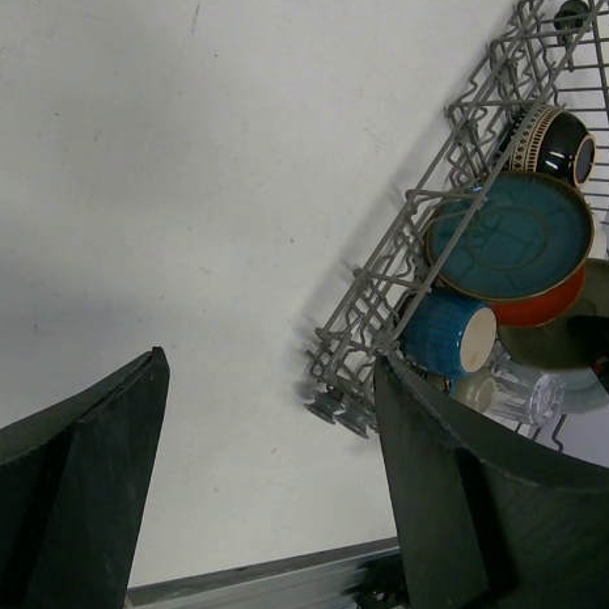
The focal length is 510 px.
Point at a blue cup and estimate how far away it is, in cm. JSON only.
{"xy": [451, 332], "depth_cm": 44.9}
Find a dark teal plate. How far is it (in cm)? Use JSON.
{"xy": [525, 240], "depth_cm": 45.6}
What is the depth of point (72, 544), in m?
0.087
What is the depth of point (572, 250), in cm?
42.9
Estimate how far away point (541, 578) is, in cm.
5.7
